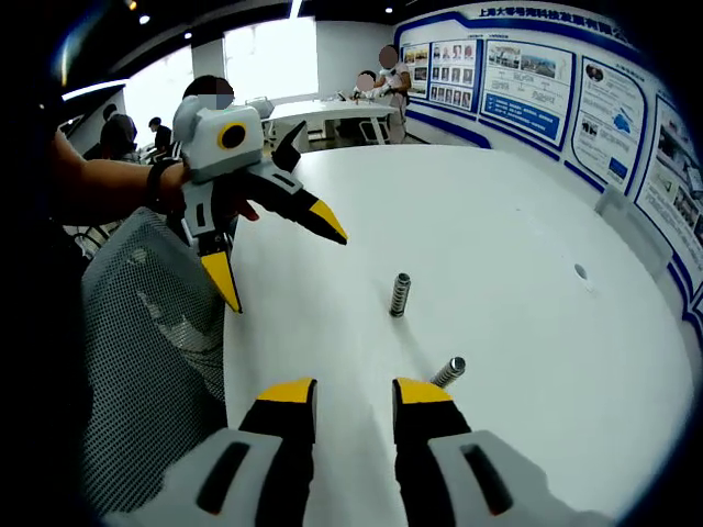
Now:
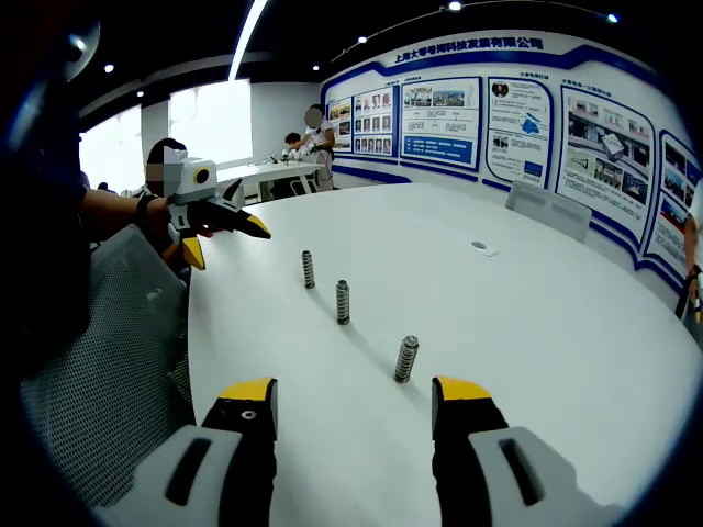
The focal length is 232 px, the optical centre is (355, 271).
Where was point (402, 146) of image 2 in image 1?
[483, 103]
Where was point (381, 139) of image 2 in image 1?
[460, 92]
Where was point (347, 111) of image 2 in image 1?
[424, 57]
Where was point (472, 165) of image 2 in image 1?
[557, 142]
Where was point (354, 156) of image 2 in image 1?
[429, 104]
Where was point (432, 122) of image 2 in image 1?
[518, 85]
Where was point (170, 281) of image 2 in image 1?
[199, 275]
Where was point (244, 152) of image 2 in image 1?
[309, 88]
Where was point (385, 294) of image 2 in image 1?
[488, 346]
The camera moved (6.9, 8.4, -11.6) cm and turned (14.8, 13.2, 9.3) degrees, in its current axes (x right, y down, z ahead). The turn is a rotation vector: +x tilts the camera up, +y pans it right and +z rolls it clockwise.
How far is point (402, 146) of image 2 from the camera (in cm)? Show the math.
Match in image 1: (483, 103)
Lens distortion: too large to triangulate
Depth ≈ 266.9 cm
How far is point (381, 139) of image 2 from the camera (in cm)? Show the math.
Match in image 1: (460, 92)
Lens distortion: too large to triangulate
Depth ≈ 294.9 cm
